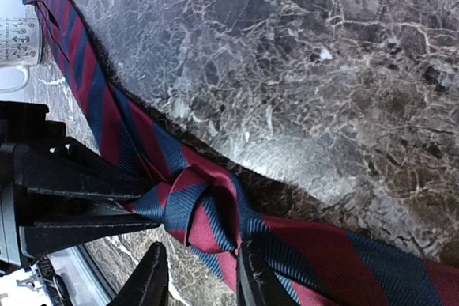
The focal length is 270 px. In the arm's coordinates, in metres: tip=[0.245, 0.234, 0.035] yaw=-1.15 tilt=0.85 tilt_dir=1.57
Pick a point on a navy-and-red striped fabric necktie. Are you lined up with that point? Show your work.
Navy-and-red striped fabric necktie: at (325, 264)
Going straight down, the gripper lands at: (229, 238)
Gap right in the picture ≈ 0.040 m
Gap up in the picture ≈ 0.001 m
Picture right, in the arm's axes = (cos(yaw), sin(yaw)) = (cos(-1.15), sin(-1.15)) = (0.408, -0.913)
Picture up, in the arm's axes = (-sin(yaw), cos(yaw)) = (0.913, 0.408)
Move = gap right × picture right + gap up × picture up = 0.040 × (0.408, -0.913) + 0.001 × (0.913, 0.408) = (0.017, -0.036) m
Goal = tip + move = (0.245, 0.234) + (0.017, -0.036) = (0.262, 0.198) m
Distance to move = √(0.017² + (-0.036)²) = 0.040 m
Lined up (within 0.02 m)? 0.040 ≥ 0.02, so no
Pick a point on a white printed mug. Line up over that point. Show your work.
White printed mug: at (7, 43)
Going straight down, the gripper lands at: (229, 238)
Gap right in the picture ≈ -0.401 m
Gap up in the picture ≈ 0.135 m
Picture right, in the arm's axes = (cos(yaw), sin(yaw)) = (cos(-1.15), sin(-1.15)) = (0.408, -0.913)
Picture up, in the arm's axes = (-sin(yaw), cos(yaw)) = (0.913, 0.408)
Move = gap right × picture right + gap up × picture up = -0.401 × (0.408, -0.913) + 0.135 × (0.913, 0.408) = (-0.040, 0.421) m
Goal = tip + move = (0.245, 0.234) + (-0.040, 0.421) = (0.205, 0.655) m
Distance to move = √((-0.040)² + 0.421²) = 0.423 m
Lined up before the move (within 0.02 m)? 0.423 ≥ 0.02, so no
